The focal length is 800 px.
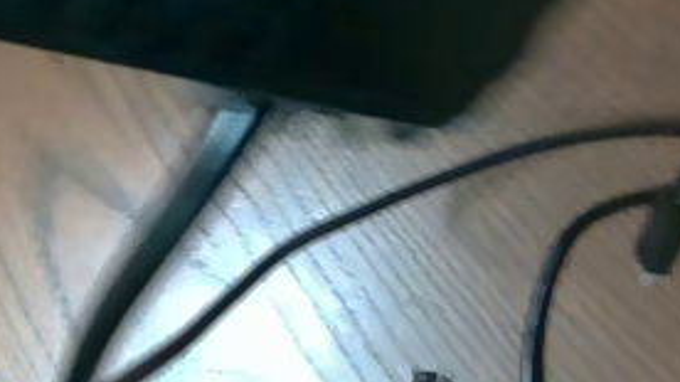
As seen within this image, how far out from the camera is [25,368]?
0.319 meters

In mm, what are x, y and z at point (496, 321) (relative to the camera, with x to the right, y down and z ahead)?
(47, 41, 261)

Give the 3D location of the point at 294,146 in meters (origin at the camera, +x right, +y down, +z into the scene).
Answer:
(-0.017, -0.016, 0.283)

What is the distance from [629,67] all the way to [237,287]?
146 millimetres

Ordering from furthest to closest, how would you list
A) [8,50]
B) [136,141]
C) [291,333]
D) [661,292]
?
[8,50] > [136,141] > [291,333] > [661,292]

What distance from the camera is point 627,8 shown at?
0.250 meters

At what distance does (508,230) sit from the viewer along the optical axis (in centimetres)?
26.0

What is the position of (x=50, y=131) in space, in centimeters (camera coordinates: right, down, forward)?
(-12.0, -2.5, 31.7)

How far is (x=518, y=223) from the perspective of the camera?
0.259 metres

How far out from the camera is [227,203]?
0.954ft

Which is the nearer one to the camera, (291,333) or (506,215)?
(506,215)

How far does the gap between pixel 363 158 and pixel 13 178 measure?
0.502 ft

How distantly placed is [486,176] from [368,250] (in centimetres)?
4.5

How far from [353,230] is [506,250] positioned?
50mm

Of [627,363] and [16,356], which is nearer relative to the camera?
[627,363]

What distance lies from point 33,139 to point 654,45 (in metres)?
0.231

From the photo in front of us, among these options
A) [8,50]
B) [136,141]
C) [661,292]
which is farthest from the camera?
[8,50]

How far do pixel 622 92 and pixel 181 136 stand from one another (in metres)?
0.150

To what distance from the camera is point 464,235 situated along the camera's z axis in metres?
0.264

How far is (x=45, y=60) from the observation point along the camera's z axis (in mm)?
318

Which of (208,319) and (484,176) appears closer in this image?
(484,176)

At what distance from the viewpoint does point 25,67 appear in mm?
321

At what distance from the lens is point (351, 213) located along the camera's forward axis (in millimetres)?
276
